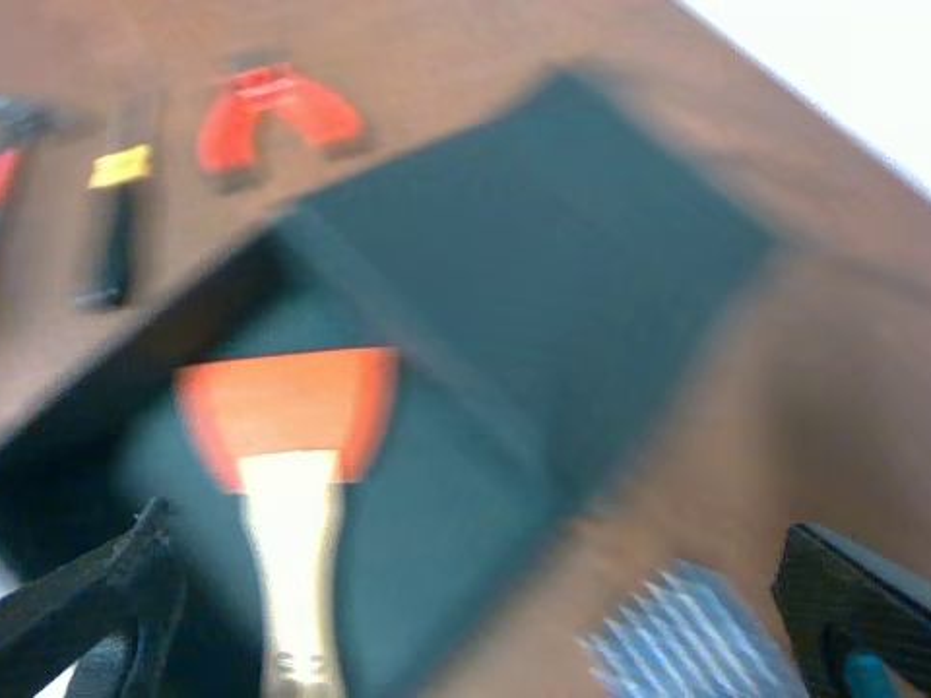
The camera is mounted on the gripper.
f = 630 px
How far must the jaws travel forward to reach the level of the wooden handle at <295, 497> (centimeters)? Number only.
19.4
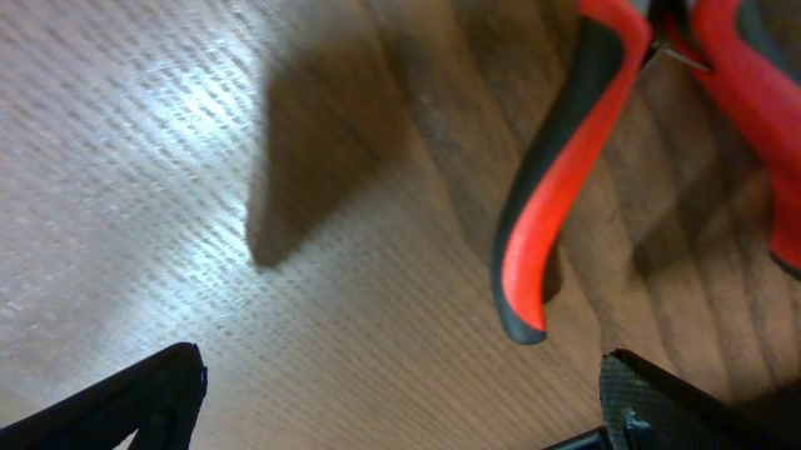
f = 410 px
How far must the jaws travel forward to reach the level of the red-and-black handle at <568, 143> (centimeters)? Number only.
0.7
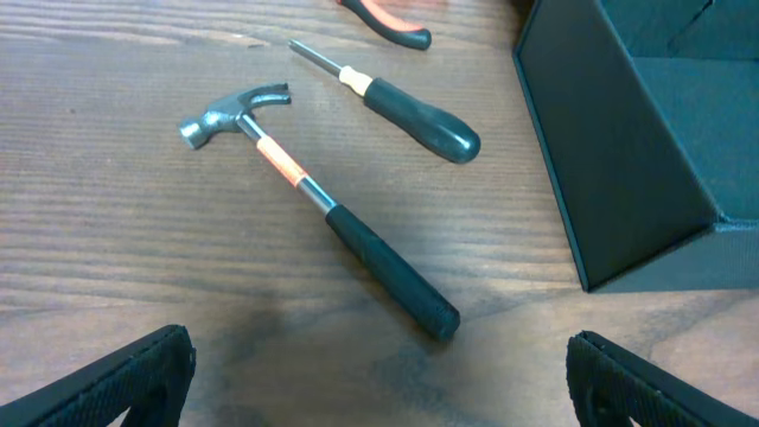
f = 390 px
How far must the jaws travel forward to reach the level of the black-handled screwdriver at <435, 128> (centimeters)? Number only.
14.7
